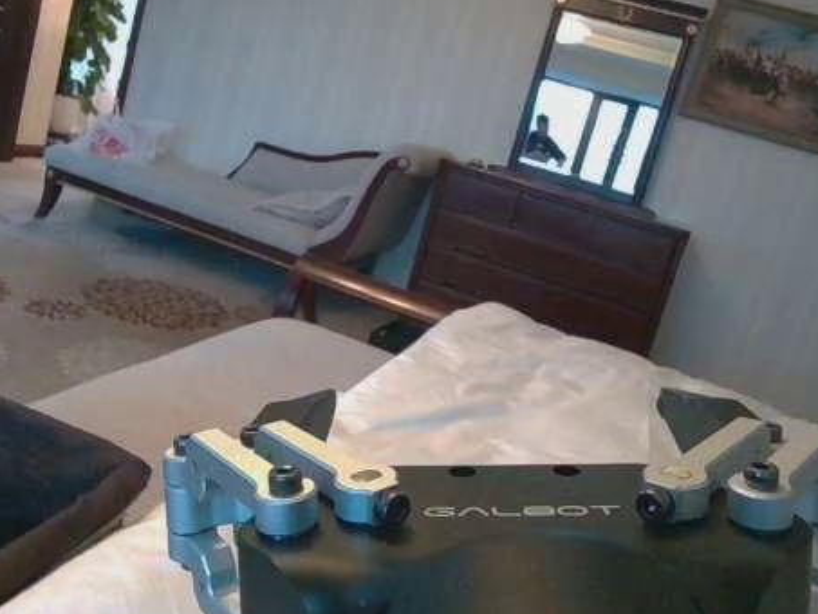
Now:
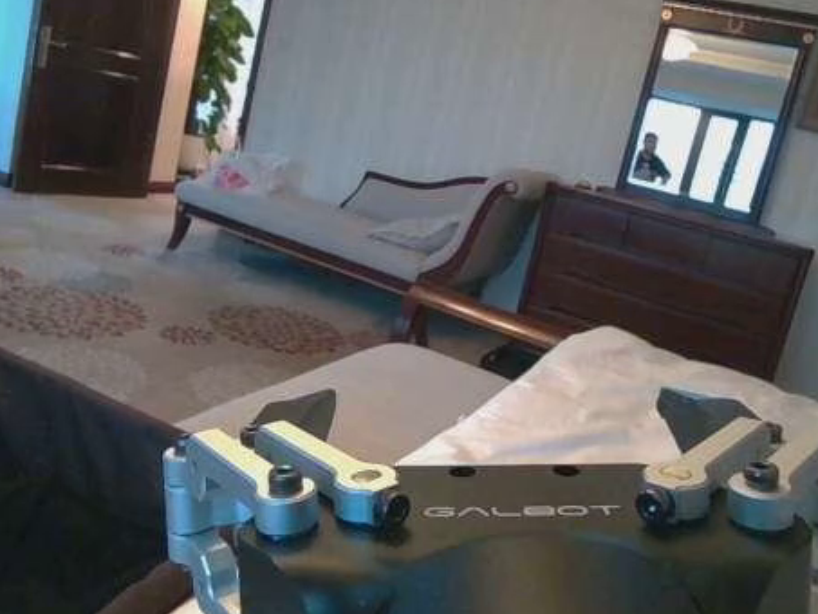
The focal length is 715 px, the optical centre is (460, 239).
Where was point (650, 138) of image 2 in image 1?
[543, 119]
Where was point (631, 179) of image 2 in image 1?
[523, 159]
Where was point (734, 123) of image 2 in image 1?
[623, 108]
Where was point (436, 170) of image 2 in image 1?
[328, 143]
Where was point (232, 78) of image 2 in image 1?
[111, 37]
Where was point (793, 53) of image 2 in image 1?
[677, 43]
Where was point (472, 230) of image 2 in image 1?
[363, 205]
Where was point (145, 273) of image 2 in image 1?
[8, 243]
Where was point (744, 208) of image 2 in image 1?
[629, 190]
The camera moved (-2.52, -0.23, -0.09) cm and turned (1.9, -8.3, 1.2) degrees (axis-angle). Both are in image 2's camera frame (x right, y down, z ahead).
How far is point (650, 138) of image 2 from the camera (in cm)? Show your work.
In image 1: (543, 119)
Lens distortion: small
Without the rotation = (543, 119) rotated by (-1.9, 8.3, -1.2) degrees = (647, 137)
Disparity in x = 647 - 650 = -3 px, too small to triangulate
Depth by eye ≈ 466.0 cm
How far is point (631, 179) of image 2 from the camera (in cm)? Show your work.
In image 1: (523, 159)
Lens distortion: small
Without the rotation = (523, 159) rotated by (-1.9, 8.3, -1.2) degrees = (628, 179)
Disparity in x = 628 - 631 = -3 px, too small to triangulate
Depth by eye ≈ 472.1 cm
